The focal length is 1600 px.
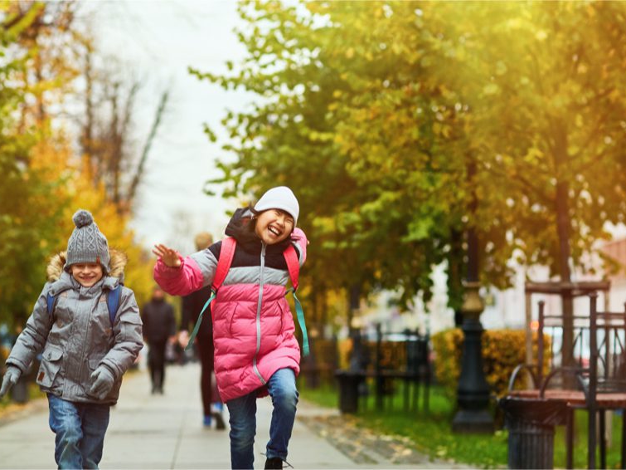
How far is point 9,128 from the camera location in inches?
901

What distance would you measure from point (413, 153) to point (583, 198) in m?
3.70

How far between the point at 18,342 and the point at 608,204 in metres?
11.7

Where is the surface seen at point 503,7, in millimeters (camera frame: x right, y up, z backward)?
(1789, 2137, -15153)

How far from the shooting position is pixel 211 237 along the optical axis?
1510cm

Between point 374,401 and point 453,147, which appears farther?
point 374,401

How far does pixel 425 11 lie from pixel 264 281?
7.63 metres

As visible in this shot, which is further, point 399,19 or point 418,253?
point 418,253

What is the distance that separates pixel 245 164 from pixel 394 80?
487 cm

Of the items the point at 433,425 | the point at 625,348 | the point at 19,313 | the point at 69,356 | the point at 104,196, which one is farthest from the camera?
the point at 104,196

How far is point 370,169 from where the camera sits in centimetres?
1744

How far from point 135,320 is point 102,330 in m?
0.18

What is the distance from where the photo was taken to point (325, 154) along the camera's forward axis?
69.9 ft

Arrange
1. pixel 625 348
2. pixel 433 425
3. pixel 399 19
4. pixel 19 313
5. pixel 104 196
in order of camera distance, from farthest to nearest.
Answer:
pixel 104 196 → pixel 19 313 → pixel 433 425 → pixel 399 19 → pixel 625 348

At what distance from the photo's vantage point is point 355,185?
22.6 meters

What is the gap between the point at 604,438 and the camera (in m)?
12.3

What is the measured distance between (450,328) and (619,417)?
489 centimetres

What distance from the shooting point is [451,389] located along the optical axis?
19.0 m

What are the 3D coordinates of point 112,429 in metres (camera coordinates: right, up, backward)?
(-2.25, -2.18, -17.94)

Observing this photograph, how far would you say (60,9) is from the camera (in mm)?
28703

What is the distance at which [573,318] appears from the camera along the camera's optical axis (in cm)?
1332

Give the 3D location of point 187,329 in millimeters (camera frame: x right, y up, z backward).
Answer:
(-1366, -1027, -17475)

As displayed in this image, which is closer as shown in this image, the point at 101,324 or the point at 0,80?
the point at 101,324
